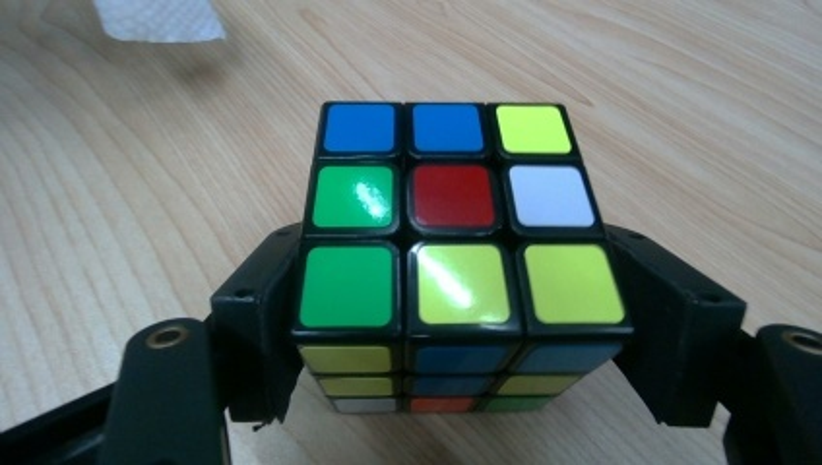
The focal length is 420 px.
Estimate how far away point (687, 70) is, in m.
0.200
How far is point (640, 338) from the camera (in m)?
0.070
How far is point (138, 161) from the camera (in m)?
0.158
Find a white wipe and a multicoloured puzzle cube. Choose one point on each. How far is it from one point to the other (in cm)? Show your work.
White wipe: pixel (167, 22), depth ~ 16.2 cm
Multicoloured puzzle cube: pixel (460, 314), depth ~ 5.9 cm
Gap in the image plane ~ 13.7 cm
Depth gap = 16.2 - 5.9 = 10.3 cm
Distance = sqrt(gap in the image plane**2 + depth gap**2) = sqrt(13.7**2 + 10.3**2) = 17.1 cm
